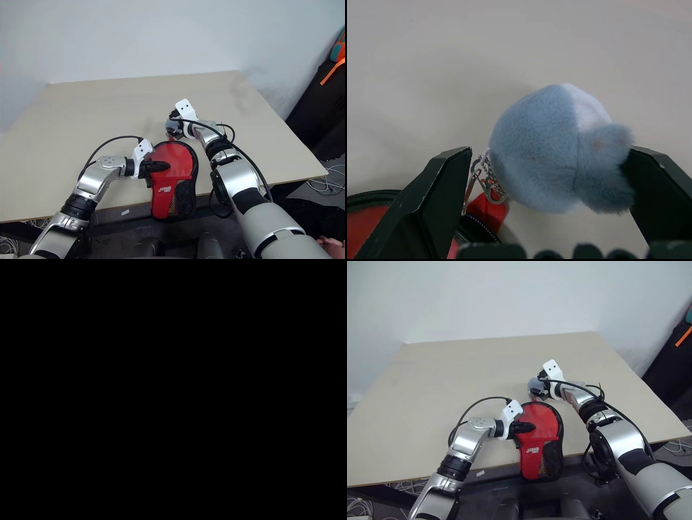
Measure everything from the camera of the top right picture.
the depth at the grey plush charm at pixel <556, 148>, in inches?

About 3.4 inches.

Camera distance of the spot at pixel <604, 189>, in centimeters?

About 8.2 centimeters.

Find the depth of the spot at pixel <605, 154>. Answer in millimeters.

About 84 millimeters.

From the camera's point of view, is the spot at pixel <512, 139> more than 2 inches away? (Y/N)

Y.

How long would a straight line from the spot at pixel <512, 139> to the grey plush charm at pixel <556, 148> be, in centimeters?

About 2.2 centimeters.

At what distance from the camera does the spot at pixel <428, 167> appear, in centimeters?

About 7.3 centimeters.

